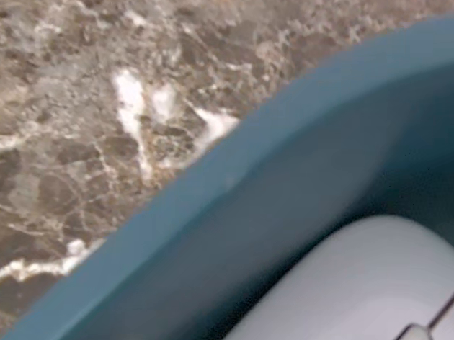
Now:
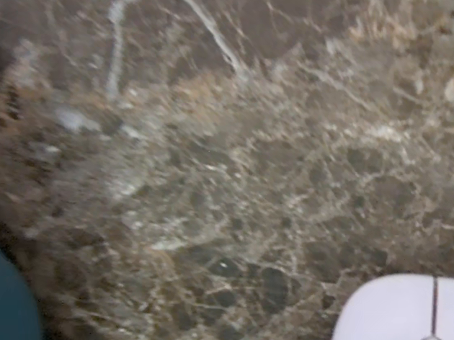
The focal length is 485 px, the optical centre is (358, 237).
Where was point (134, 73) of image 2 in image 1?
out of view
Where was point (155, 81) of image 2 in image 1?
out of view
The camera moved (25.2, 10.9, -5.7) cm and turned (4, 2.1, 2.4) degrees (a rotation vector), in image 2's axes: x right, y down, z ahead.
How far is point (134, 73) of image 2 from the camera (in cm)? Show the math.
In image 1: out of view, so can't triangulate
Depth ≈ 16.4 cm
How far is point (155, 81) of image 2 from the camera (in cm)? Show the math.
In image 1: out of view, so can't triangulate
Depth ≈ 16.3 cm
